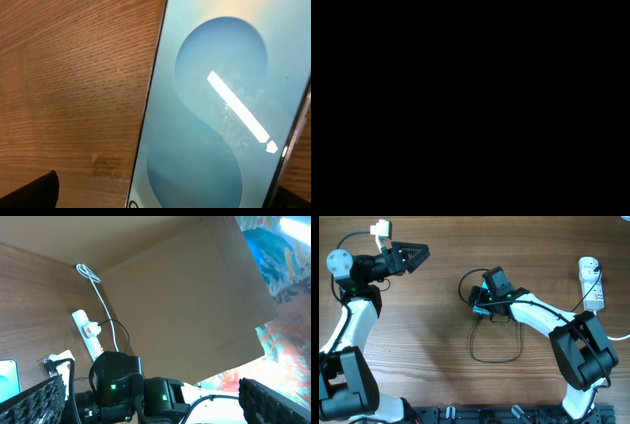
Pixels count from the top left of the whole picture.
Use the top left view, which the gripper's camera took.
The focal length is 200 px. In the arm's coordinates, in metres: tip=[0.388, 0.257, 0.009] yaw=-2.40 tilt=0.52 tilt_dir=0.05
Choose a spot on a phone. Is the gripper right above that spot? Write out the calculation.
Phone: pixel (218, 111)
Going straight down, the gripper lands at: (171, 167)
Offset right in the picture: about 0.026 m
Offset up in the picture: about 0.034 m
Picture right, in the arm's axes = (cos(yaw), sin(yaw)) = (cos(-2.40), sin(-2.40)) = (-0.737, -0.675)
Picture up, in the arm's axes = (-sin(yaw), cos(yaw)) = (0.675, -0.737)
Move = offset right * picture right + offset up * picture up = 0.026 * (-0.737, -0.675) + 0.034 * (0.675, -0.737) = (0.004, -0.043) m
New position = tip + move = (0.388, 0.257) + (0.004, -0.043) = (0.392, 0.214) m
Distance to move = sqrt(0.004^2 + (-0.043)^2) = 0.043 m
Lined up (within 0.02 m)? 0.043 >= 0.02, so no
